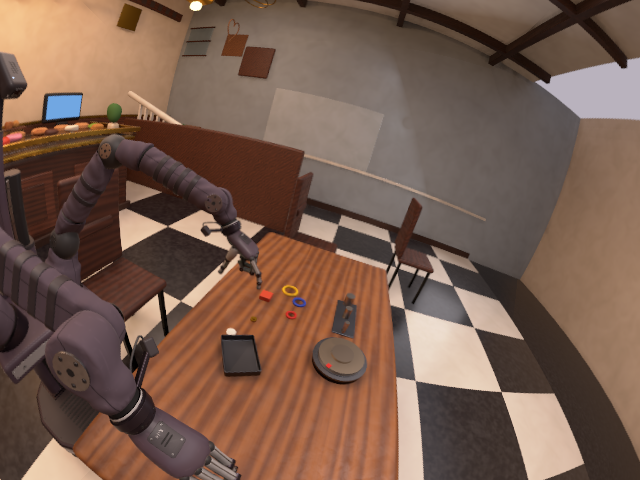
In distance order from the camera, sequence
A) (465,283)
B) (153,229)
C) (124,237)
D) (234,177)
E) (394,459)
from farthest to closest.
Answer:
(465,283) → (234,177) → (153,229) → (124,237) → (394,459)

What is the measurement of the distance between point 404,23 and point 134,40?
17.586ft

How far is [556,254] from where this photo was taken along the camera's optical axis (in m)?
3.797

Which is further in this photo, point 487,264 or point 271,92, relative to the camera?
point 487,264

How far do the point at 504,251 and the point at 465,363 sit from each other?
4075 mm

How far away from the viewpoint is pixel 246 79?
4.407m

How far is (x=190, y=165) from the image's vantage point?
3.431 metres

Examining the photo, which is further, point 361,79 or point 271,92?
point 271,92

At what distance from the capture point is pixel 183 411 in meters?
0.515

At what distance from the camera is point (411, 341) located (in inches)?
84.29

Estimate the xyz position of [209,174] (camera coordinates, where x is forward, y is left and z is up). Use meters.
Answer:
(3.433, 1.644, 0.974)

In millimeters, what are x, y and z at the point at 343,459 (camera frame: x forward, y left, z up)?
(513, -65, -608)

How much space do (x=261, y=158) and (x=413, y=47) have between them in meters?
3.696

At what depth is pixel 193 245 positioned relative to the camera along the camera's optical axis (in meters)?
2.599

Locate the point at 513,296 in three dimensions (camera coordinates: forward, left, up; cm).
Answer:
(382.2, -375.5, -109.6)

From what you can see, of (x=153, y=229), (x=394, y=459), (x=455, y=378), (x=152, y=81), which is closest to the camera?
(x=394, y=459)

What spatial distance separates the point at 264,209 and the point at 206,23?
5.020 metres

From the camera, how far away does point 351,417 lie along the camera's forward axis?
0.653m

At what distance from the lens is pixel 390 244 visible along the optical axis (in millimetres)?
4345

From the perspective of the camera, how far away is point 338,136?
4583mm

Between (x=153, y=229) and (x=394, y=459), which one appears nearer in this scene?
(x=394, y=459)

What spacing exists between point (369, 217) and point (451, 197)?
5.791 feet

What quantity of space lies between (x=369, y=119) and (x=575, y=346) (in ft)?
19.105
